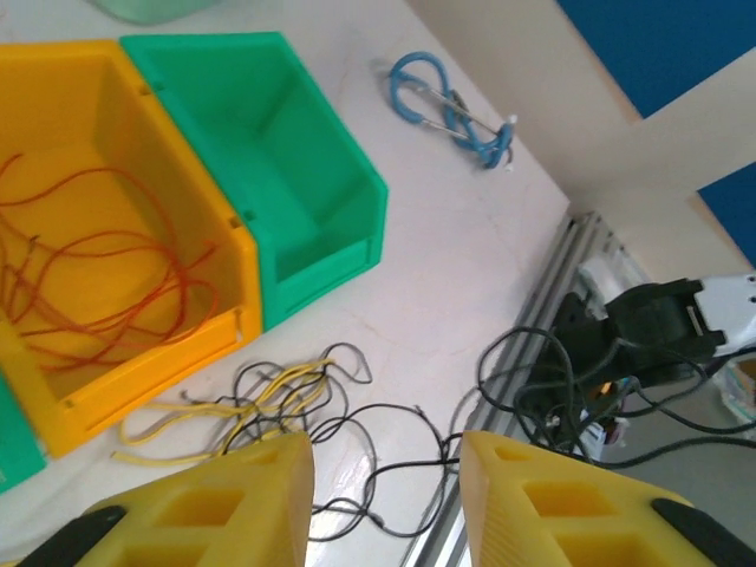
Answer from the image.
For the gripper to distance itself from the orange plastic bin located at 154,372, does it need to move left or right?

right

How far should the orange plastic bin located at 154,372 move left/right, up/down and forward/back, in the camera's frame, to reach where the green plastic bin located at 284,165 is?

right: 37 mm / up: 140 mm / forward: 141 mm

